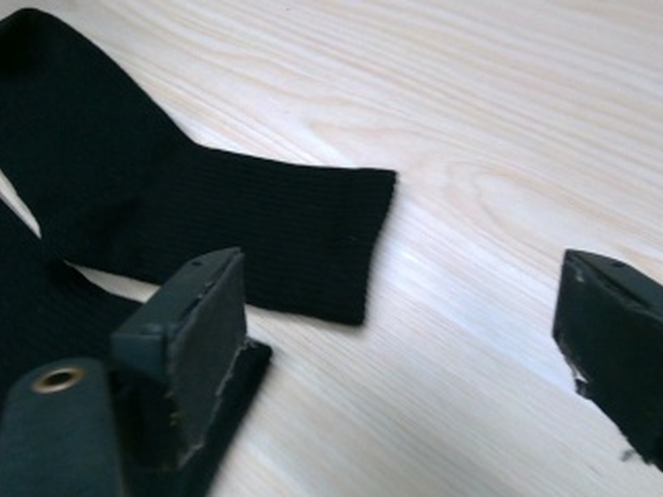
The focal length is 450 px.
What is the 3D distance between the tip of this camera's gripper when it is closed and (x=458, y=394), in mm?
71

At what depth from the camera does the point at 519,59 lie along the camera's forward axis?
0.813 feet

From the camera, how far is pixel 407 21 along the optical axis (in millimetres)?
274

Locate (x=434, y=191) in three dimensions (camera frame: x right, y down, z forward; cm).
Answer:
(4.7, -2.6, 20.5)

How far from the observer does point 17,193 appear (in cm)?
22.5

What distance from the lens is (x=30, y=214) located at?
218 millimetres

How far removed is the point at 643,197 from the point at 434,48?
0.139m

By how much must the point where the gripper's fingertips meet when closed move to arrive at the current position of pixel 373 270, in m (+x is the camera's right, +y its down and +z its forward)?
(0.002, 0.003, 0.075)

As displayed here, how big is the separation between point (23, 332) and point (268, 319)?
0.309 feet

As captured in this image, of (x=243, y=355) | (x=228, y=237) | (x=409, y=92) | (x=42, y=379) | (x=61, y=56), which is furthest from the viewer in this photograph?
(x=61, y=56)

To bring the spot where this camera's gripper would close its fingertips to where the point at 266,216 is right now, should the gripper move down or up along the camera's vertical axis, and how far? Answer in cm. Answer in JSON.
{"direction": "up", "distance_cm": 2.1}

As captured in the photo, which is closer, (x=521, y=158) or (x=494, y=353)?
(x=494, y=353)

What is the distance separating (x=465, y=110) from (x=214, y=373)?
19.7 centimetres

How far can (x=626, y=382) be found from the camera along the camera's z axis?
0.073 m

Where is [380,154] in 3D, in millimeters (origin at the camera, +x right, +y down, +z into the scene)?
(24, -46, 219)

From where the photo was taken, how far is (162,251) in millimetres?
199

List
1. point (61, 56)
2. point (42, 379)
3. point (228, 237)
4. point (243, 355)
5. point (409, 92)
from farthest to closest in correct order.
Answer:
1. point (61, 56)
2. point (409, 92)
3. point (228, 237)
4. point (243, 355)
5. point (42, 379)

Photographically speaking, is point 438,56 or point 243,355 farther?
point 438,56

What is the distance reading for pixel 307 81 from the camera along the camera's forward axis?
0.251m

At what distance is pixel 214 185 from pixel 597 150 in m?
0.185

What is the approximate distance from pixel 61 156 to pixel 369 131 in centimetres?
15.6

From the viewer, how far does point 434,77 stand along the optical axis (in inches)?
9.65

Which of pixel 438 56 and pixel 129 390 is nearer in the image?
pixel 129 390

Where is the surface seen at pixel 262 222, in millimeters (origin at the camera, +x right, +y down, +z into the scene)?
(-30, -12, 203)

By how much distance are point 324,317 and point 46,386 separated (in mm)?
120

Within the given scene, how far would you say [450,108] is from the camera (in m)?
0.232

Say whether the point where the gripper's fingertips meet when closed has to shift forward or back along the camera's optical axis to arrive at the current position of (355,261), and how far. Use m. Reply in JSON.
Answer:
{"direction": "forward", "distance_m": 0.076}
